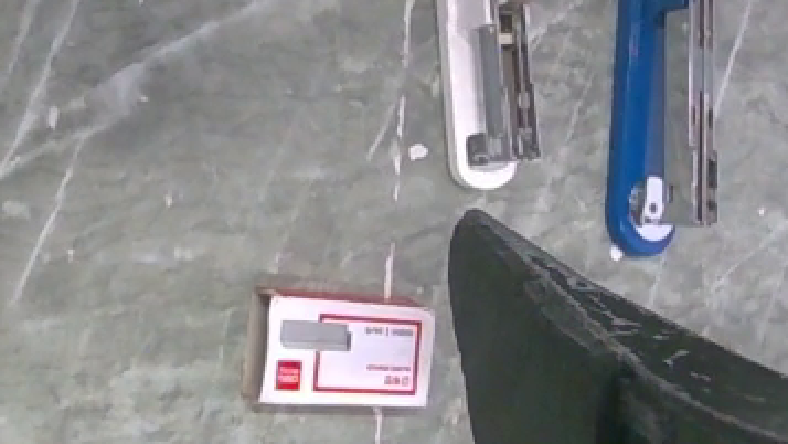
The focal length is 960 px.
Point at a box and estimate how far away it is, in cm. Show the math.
Position in the image: (336, 343)
Endpoints: (335, 404), (344, 294)
Size in pixels = sqrt((344 - 335)^2 + (404 - 294)^2) = 110 px
Real size: about 3.8 cm
Distance = focal length * real size / size in pixels = 960 * 3.8 / 110 = 33.2 cm
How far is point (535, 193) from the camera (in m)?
0.401
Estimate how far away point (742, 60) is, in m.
0.464
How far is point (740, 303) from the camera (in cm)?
44.9
